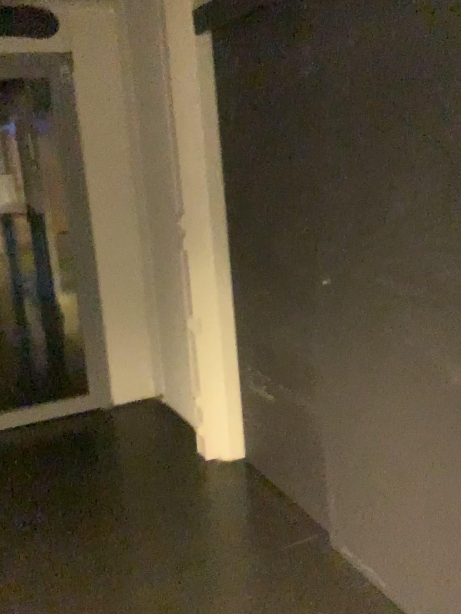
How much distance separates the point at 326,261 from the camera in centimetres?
247

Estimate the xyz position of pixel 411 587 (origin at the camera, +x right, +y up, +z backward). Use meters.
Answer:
(0.58, -0.89, -2.26)

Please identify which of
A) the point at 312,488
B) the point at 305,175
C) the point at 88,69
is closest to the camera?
the point at 305,175

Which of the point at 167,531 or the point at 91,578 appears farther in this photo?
the point at 167,531

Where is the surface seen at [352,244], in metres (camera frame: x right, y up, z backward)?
(0.39, 0.20, -2.27)

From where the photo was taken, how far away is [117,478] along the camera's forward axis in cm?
341

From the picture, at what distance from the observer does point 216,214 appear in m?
3.22

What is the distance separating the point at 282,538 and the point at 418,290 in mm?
1288

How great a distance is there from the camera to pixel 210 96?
10.5 feet

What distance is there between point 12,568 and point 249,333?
4.42 ft

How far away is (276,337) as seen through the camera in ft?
9.79

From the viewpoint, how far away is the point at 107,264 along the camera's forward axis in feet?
13.9

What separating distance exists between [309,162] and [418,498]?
1.17m

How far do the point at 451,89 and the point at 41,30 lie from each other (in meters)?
2.70

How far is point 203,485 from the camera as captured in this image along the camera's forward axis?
3.28m

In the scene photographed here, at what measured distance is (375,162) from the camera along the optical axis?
2066 mm

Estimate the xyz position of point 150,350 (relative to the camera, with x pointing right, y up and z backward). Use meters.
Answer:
(-0.49, -0.27, -4.40)

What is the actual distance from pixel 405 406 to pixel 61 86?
2848 mm

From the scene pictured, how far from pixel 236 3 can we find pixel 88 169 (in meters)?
1.70

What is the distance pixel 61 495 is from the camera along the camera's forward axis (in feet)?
10.8

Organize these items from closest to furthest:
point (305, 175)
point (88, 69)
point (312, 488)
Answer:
point (305, 175)
point (312, 488)
point (88, 69)

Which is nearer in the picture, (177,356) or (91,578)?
(91,578)

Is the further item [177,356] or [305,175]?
[177,356]
